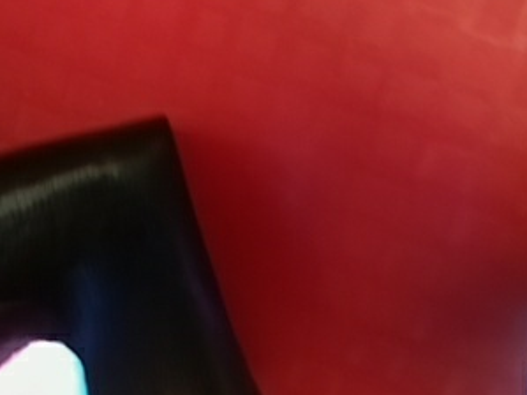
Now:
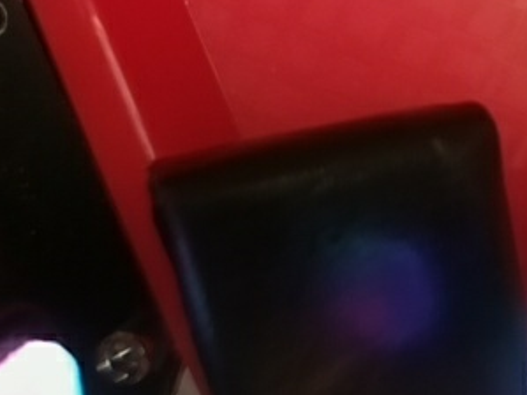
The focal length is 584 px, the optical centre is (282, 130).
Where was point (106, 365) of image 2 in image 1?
out of view
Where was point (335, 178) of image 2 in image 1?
[1, 202]
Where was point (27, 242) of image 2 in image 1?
out of view
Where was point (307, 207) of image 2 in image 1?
out of view
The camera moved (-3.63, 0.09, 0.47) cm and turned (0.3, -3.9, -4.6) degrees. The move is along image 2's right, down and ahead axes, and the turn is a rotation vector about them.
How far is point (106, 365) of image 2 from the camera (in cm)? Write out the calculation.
Same point in image 1: out of view, so can't triangulate
Estimated depth ≈ 9.5 cm
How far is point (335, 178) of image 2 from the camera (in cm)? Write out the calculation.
Same point in image 1: (1, 202)
Lens distortion: small
With the camera's turn undone = (1, 202) rotated by (-0.3, 3.9, 4.6) degrees = (44, 182)
Shift in x = 44 − 335 = -291 px
Pixels from centre = 44 − 282 = -238 px
Depth = (focal length × move right − pixels from centre × move ahead) ÷ shift = (584 × (-3.63) − (-238) × 0.47) ÷ (-291) = (-2119.92 − (-111.86)) ÷ (-291) = -2008.06 ÷ (-291) = 6.9 cm
